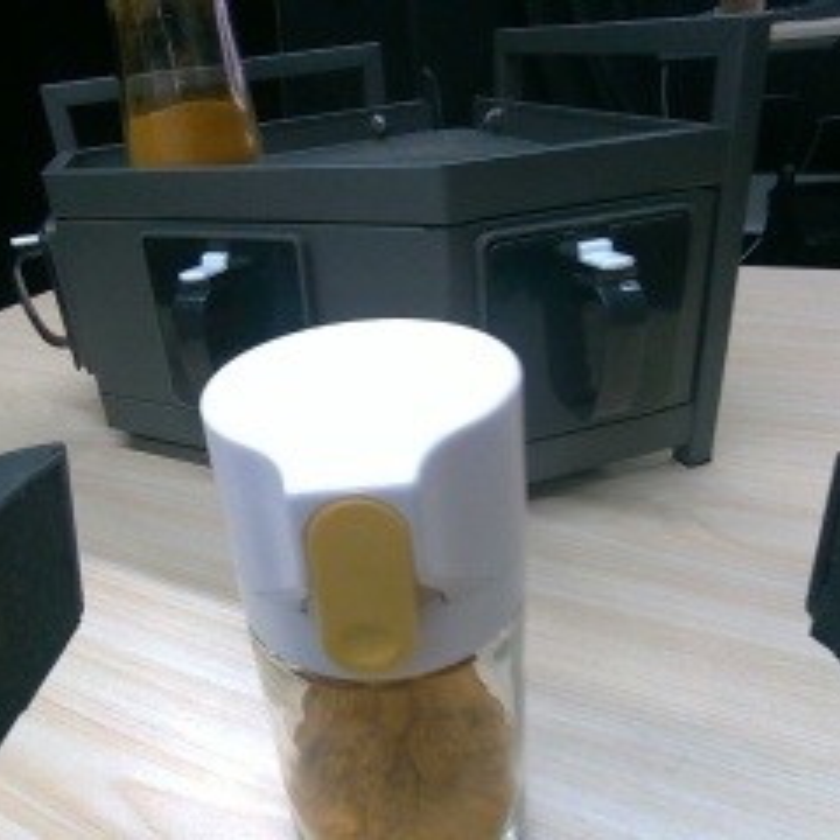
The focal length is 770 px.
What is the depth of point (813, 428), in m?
0.372
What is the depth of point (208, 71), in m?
0.330
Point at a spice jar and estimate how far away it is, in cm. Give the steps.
Position in the image: (187, 103)
Edge pixels: (123, 88), (244, 74)
Apparent size = √((244 − 123)² + (88 − 74)²) = 122 px
True size ≈ 5.4 cm
Depth = focal length × true size ÷ apparent size = 770 × 5.4 ÷ 122 = 34.1 cm
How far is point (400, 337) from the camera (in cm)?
16.1
